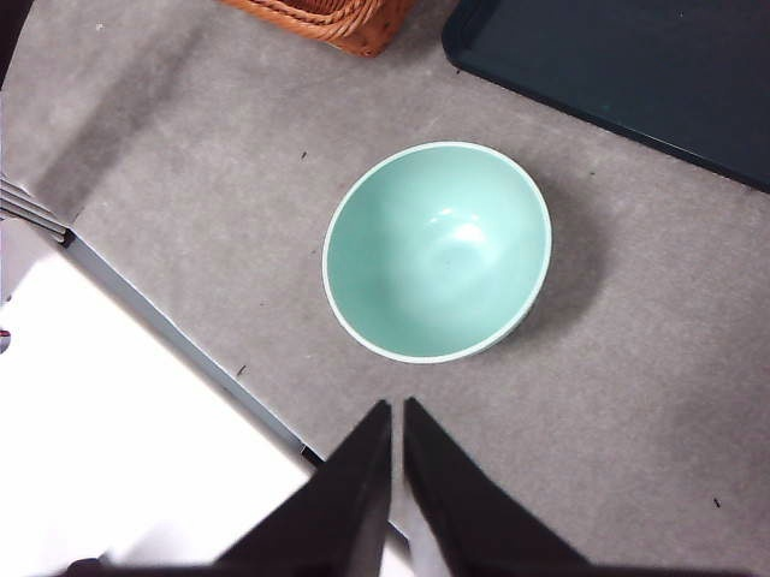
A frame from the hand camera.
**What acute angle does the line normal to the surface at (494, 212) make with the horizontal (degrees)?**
41

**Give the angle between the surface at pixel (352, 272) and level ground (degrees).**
61

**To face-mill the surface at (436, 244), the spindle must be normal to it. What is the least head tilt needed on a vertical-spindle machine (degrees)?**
13

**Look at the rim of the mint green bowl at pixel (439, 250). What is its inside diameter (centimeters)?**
11.7

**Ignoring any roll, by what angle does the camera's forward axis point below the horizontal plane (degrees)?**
63

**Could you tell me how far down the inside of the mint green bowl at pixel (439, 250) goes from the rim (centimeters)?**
4.7

